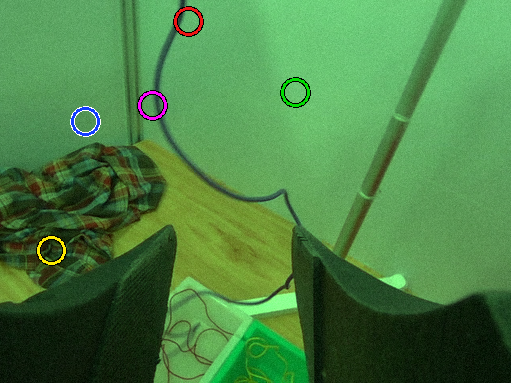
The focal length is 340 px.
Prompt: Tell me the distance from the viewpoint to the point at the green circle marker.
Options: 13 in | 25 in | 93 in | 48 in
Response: 25 in

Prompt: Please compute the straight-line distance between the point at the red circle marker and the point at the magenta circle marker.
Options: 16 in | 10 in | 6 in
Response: 10 in

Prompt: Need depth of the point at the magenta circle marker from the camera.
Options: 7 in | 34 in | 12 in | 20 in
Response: 34 in

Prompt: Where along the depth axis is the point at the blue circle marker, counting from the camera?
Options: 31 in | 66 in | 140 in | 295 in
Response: 31 in

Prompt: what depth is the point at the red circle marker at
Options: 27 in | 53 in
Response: 27 in

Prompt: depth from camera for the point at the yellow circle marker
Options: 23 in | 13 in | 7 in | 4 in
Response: 23 in

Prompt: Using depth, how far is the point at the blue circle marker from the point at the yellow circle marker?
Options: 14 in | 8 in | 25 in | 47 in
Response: 14 in

